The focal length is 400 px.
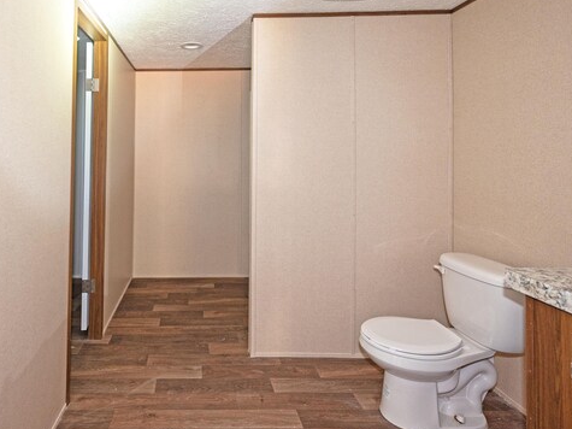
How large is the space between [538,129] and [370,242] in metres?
1.15

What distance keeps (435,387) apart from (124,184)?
3098 millimetres

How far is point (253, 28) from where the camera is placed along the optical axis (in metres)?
2.60

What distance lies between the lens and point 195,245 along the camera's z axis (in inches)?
176

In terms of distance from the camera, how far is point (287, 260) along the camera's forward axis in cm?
267

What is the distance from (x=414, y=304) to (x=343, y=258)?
1.81 ft

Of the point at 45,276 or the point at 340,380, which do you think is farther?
the point at 340,380

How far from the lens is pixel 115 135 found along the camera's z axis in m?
3.32

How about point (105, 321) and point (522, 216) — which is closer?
point (522, 216)

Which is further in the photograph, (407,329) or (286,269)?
(286,269)

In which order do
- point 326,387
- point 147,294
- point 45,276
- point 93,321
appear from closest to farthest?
point 45,276, point 326,387, point 93,321, point 147,294

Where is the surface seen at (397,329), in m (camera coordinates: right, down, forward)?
(0.56, 0.57, 2.05)

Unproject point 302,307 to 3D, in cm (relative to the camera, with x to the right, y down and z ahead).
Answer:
(11, 62, 269)

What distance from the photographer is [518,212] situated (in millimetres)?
2082

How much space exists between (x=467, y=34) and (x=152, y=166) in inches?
129

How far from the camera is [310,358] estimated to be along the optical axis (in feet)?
8.84

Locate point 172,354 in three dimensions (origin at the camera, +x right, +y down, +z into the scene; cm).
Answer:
(-76, 93, 271)

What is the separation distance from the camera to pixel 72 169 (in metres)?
2.15

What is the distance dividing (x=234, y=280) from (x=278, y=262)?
75.4 inches

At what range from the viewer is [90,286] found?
113 inches

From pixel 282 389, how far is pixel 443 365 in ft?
3.01

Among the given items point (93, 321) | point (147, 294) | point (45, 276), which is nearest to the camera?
point (45, 276)

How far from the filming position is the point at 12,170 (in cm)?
144
